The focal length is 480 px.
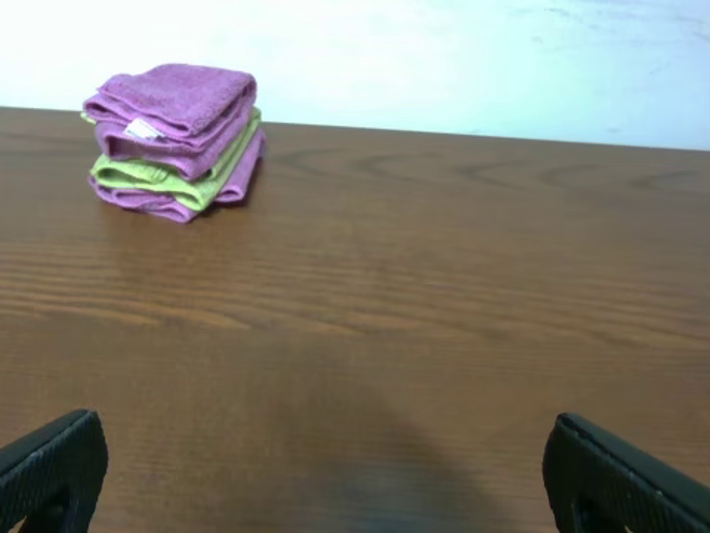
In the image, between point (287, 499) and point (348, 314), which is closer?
point (287, 499)

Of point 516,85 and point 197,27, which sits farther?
point 516,85

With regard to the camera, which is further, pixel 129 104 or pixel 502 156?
pixel 502 156

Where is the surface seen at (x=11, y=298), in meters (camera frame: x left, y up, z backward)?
(0.239, -0.022, -0.316)

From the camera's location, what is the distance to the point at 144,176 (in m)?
0.375

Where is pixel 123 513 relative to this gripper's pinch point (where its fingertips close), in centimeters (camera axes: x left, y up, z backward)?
(10.2, -8.3, -12.4)

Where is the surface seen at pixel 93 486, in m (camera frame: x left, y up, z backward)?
(0.051, -0.043, -0.090)

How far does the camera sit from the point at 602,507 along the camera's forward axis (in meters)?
0.080

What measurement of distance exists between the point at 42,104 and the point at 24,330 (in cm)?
41.0

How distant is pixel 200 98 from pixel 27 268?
0.191 metres

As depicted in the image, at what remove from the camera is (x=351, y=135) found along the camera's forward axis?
1.902 feet

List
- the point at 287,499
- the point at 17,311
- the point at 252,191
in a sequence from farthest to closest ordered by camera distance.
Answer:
1. the point at 252,191
2. the point at 17,311
3. the point at 287,499

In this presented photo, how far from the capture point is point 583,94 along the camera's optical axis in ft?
1.986

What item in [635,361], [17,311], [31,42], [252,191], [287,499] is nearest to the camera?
[287,499]

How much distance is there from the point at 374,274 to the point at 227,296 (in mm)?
115

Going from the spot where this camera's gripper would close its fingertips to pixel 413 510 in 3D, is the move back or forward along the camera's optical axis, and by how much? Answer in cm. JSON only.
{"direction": "forward", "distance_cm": 14.3}

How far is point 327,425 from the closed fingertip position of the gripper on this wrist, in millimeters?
183

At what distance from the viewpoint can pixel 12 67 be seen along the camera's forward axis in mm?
545

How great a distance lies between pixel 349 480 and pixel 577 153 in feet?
1.679

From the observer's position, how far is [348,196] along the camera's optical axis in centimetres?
46.9

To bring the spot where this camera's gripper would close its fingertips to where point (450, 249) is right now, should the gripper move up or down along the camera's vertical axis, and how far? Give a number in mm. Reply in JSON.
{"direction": "up", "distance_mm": 48}

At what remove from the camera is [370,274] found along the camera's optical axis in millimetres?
378

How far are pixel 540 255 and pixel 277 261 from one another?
22.5 cm

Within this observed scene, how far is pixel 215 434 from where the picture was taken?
257 mm

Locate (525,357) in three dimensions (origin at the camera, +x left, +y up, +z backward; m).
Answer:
(-0.113, -0.061, -0.328)

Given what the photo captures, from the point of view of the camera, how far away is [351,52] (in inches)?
22.07

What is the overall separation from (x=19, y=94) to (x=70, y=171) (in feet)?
0.683
